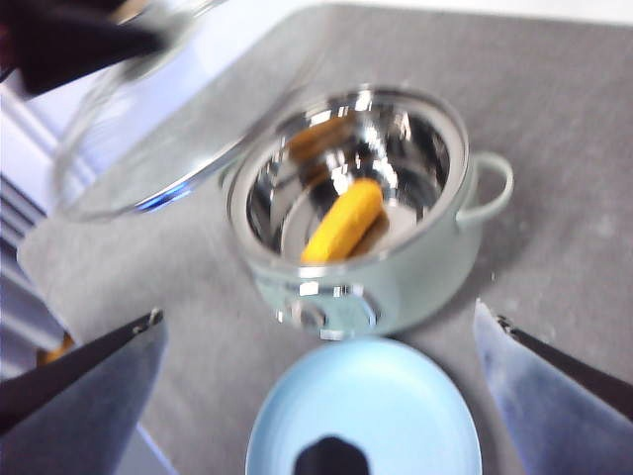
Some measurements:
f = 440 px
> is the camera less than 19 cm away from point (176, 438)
No.
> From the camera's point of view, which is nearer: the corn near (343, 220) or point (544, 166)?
The corn near (343, 220).
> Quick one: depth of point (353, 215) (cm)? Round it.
45 cm.
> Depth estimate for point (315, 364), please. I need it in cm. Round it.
44 cm.
